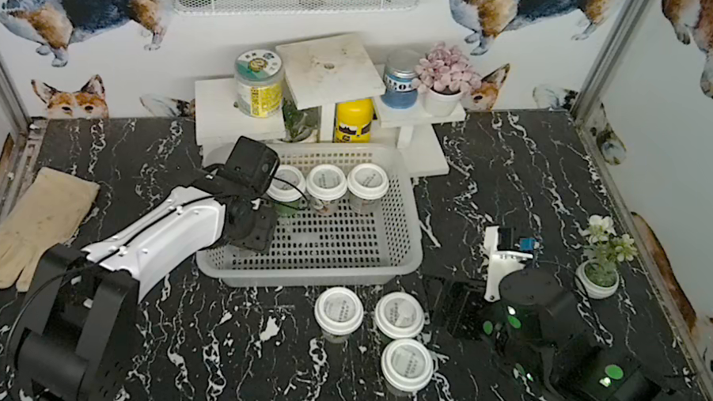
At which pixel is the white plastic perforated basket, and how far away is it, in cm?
(347, 244), 103.7 cm
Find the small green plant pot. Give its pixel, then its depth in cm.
(299, 123), 112.0 cm
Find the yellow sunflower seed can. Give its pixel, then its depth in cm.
(259, 73), 96.4 cm
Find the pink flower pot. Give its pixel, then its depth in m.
(445, 77), 0.942 m
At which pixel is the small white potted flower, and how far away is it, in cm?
(597, 275), 93.8 cm
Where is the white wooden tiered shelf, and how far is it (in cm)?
(321, 73), 98.7 cm
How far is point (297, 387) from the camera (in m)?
0.883
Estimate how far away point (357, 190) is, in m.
1.017
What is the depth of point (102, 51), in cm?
114.1
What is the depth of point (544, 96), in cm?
126.1
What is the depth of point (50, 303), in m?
0.512
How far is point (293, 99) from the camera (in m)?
0.965
